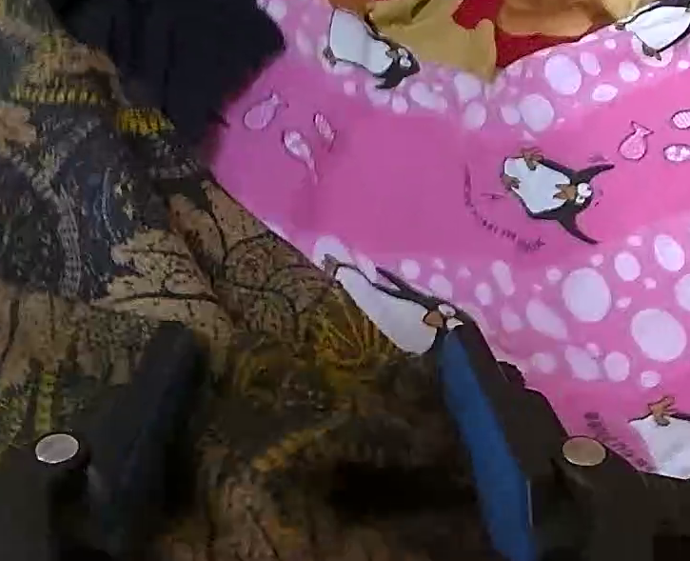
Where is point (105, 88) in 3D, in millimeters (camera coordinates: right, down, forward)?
(-64, -50, 141)

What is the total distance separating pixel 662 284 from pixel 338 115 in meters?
0.15

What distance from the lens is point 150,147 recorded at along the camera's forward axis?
0.471ft

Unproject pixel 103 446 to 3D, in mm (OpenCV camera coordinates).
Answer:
(-35, 26, 80)

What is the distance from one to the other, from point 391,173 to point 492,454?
0.532 ft

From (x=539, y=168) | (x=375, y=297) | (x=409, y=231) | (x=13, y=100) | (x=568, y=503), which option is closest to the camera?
(x=568, y=503)

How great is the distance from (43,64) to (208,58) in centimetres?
8.2

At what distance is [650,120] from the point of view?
235 millimetres

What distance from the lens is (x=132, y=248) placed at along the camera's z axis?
4.74 inches

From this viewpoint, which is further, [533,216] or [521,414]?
[533,216]

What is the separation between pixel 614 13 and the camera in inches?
11.24

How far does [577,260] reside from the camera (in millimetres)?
227

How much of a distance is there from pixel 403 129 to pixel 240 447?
0.18 meters

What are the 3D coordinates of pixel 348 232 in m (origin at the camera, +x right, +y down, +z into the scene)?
(0.001, -0.017, 0.215)

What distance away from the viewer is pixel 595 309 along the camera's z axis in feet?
0.69

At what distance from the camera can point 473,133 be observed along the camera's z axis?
0.865 feet

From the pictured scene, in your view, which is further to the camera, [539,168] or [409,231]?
[539,168]

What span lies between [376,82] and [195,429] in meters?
0.20

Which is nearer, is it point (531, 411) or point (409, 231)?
point (531, 411)

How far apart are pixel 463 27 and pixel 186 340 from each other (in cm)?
35.5

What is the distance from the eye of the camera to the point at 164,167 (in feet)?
0.47

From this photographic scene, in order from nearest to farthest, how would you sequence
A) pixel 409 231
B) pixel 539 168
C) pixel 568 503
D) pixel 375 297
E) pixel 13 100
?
1. pixel 568 503
2. pixel 13 100
3. pixel 375 297
4. pixel 409 231
5. pixel 539 168

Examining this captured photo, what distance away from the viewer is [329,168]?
0.730 ft
